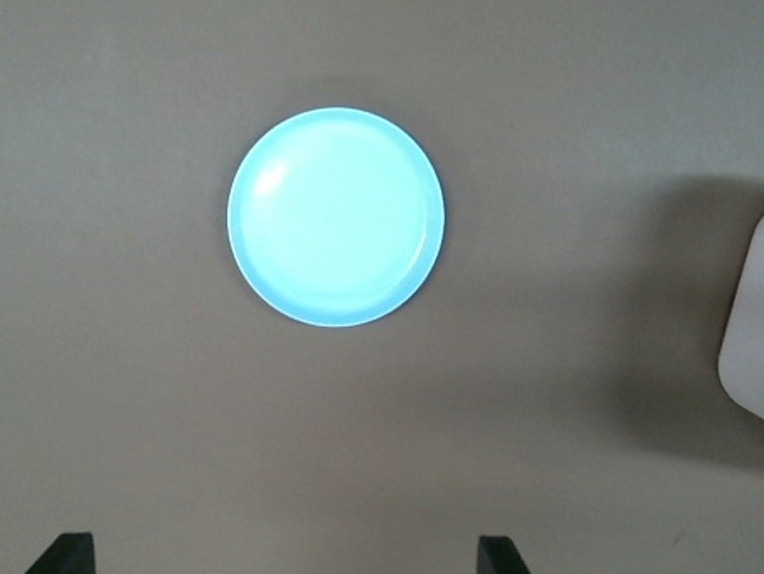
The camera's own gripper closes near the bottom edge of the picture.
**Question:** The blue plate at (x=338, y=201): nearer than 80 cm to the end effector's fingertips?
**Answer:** Yes

